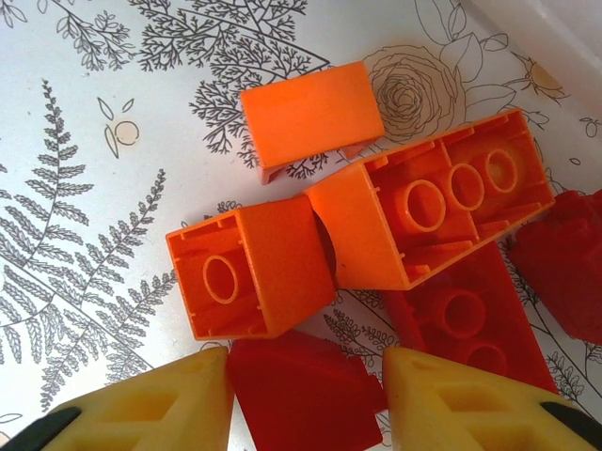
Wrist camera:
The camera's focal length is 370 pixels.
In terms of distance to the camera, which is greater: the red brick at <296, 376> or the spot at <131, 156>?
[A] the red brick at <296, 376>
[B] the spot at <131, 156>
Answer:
[B]
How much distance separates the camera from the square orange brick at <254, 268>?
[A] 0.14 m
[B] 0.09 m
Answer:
[B]
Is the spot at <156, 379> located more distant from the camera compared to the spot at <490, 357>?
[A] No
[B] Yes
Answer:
[A]
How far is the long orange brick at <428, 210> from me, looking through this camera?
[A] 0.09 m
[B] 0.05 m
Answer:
[A]
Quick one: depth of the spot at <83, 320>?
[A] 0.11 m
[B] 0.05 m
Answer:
[A]
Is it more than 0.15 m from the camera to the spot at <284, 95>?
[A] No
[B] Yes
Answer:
[A]
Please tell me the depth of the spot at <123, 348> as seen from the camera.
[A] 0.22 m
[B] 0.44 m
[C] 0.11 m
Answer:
[C]
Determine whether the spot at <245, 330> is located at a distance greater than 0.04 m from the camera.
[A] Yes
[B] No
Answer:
[A]
